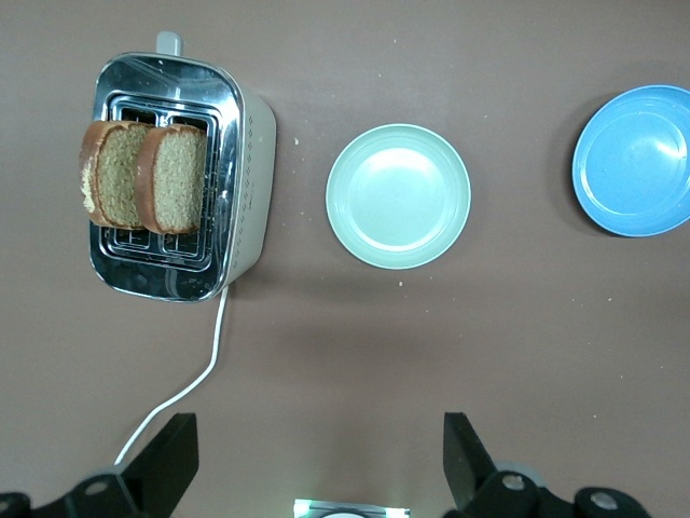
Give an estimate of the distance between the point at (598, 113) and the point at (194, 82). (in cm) 50.2 centimeters.
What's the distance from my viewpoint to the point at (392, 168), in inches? 23.0 inches.
